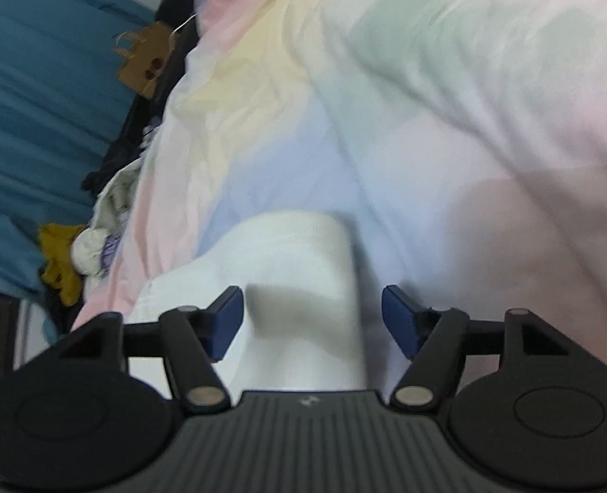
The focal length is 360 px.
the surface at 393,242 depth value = 17.9 cm
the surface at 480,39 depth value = 14.2 cm
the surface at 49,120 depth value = 119.3 cm
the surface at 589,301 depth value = 10.8 cm
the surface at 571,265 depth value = 11.5 cm
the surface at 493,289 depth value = 13.9 cm
